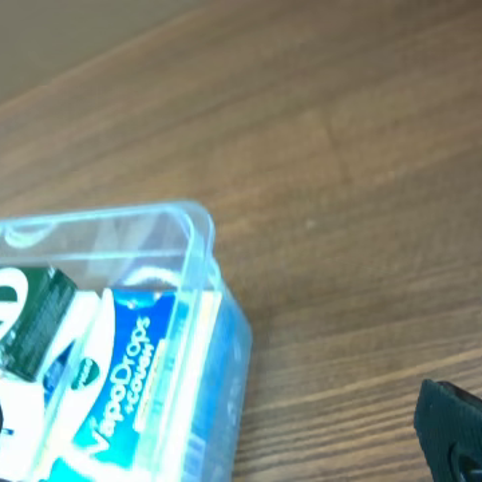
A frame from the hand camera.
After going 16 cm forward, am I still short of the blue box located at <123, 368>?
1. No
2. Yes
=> 1. No
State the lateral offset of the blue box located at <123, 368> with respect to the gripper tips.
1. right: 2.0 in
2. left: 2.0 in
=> 2. left: 2.0 in
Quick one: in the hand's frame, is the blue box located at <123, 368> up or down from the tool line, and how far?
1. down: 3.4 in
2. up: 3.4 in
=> 1. down: 3.4 in
